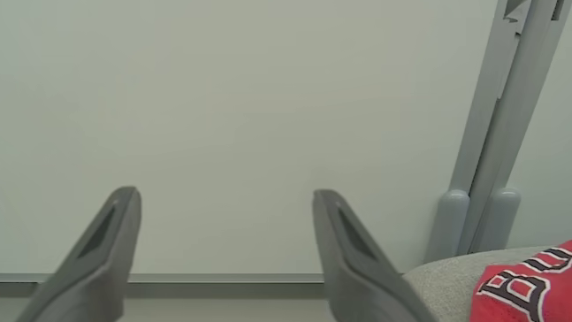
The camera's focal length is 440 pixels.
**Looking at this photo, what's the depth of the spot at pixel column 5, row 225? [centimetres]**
The range from the camera to the spot at pixel column 5, row 225 is 60.7 cm.

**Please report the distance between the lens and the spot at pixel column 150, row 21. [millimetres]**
The distance between the lens and the spot at pixel column 150, row 21 is 489 mm.

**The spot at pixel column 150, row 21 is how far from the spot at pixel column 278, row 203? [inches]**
Straight-line distance, the spot at pixel column 278, row 203 to the spot at pixel column 150, row 21: 11.9 in.

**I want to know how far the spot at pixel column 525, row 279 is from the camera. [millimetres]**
From where the picture was taken, the spot at pixel column 525, row 279 is about 271 mm away.

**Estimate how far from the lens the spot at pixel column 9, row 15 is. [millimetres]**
In this image, the depth of the spot at pixel column 9, row 15 is roughly 463 mm.

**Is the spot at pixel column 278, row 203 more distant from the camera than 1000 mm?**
No

